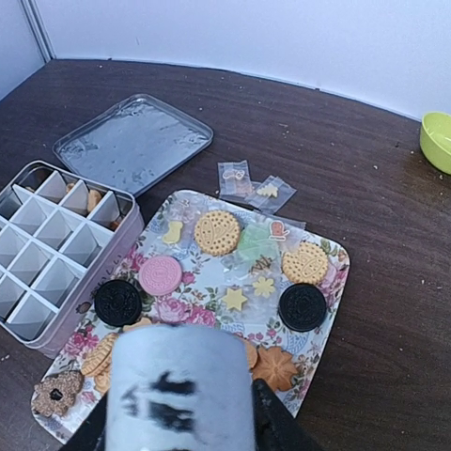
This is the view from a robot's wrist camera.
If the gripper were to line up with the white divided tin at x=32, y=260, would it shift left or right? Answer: left
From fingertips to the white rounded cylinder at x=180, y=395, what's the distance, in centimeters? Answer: 3
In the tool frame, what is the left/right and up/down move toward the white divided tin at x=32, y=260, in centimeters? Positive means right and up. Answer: -16, -7
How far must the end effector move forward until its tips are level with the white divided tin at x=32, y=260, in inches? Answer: 8
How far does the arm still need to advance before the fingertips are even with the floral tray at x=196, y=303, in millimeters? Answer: 182
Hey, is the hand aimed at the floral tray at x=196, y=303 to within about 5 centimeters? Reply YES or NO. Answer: NO.
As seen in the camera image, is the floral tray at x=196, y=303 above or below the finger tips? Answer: Above.
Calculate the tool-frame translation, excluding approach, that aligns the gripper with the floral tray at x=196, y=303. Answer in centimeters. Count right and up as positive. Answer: 1, -10
